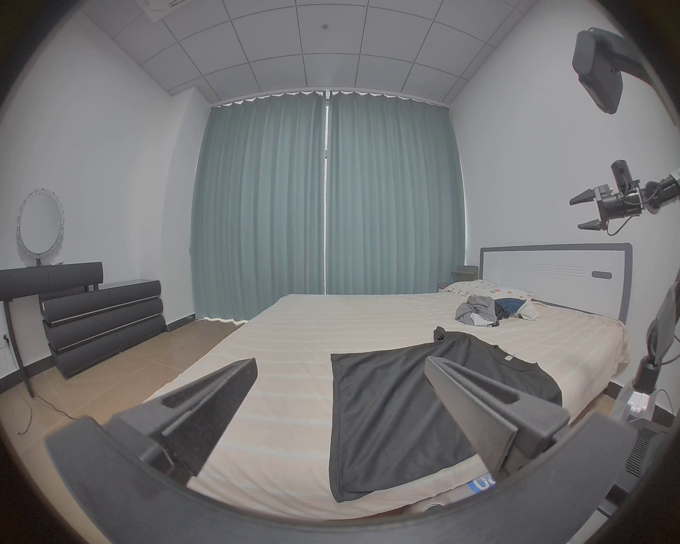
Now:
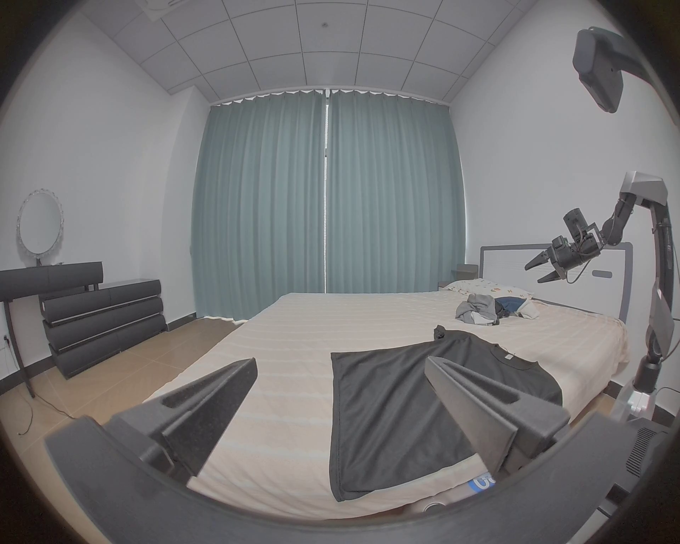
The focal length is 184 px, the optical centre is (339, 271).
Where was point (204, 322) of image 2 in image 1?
[203, 323]
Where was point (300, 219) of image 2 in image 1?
[300, 220]
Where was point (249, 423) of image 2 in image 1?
[249, 424]
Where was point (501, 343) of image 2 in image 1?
[500, 344]
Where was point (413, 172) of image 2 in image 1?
[412, 174]
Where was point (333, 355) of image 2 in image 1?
[332, 356]
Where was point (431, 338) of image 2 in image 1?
[431, 339]
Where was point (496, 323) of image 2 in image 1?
[496, 324]
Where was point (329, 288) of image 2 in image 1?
[329, 289]
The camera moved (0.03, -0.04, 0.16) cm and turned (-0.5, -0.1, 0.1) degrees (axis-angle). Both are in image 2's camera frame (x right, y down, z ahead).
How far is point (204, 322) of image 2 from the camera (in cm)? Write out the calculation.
Match in image 1: (203, 323)
Lens distortion: too large to triangulate
Depth by eye: about 189.2 cm
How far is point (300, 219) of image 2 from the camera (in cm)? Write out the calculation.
Match in image 1: (300, 220)
Lens distortion: small
With the camera's turn undone = (300, 220) rotated by (0.5, 0.1, -0.1) degrees = (300, 218)
Shift in y = 218 - 219 = -1 px, too small to triangulate
Depth by eye: about 187.9 cm
